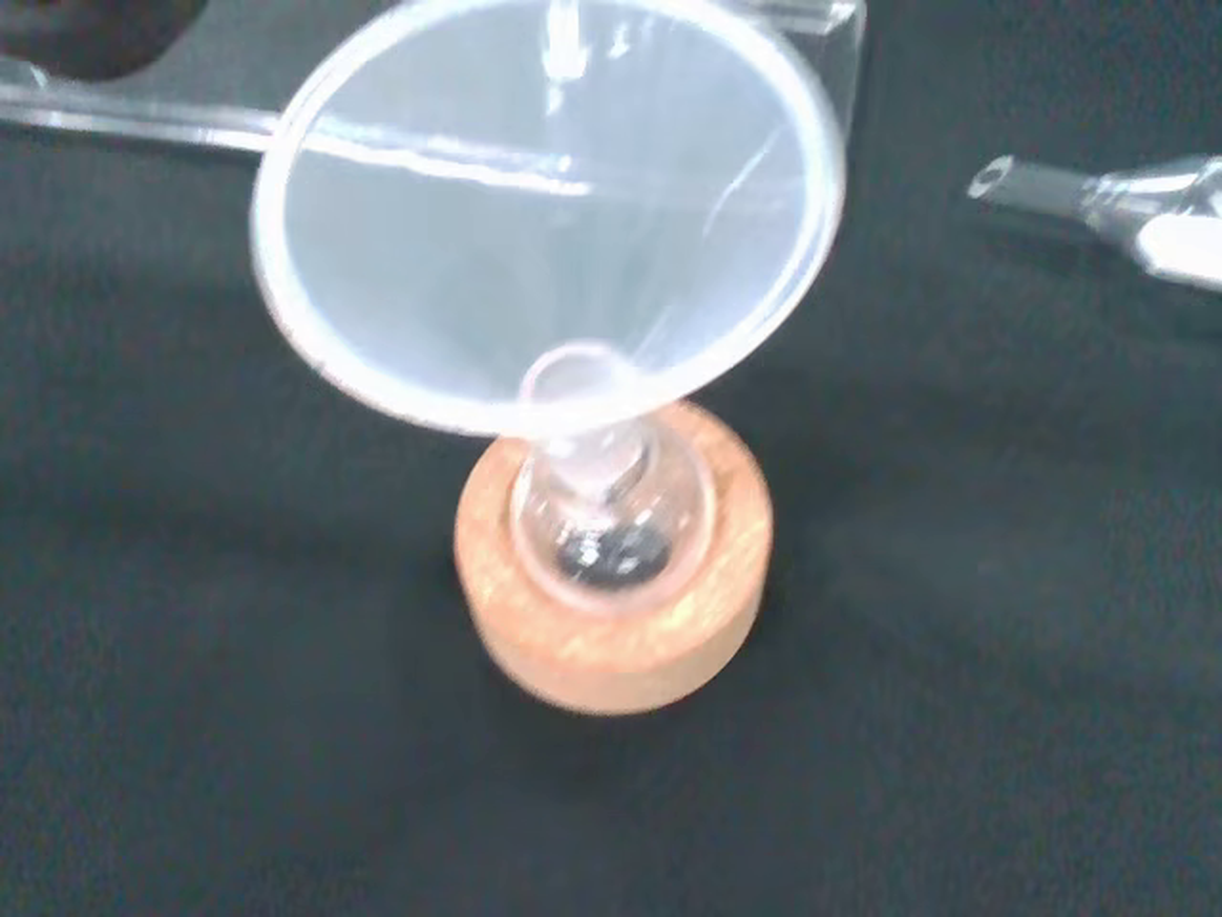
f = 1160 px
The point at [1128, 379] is 0 cm above the tabletop.
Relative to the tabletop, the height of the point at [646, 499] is 5 cm.
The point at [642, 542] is 4 cm above the tabletop.
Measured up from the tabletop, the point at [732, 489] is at 3 cm.
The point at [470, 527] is 3 cm above the tabletop.
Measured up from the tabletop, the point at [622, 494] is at 5 cm.
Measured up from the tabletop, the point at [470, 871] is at 0 cm.
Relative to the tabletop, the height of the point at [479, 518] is 3 cm.
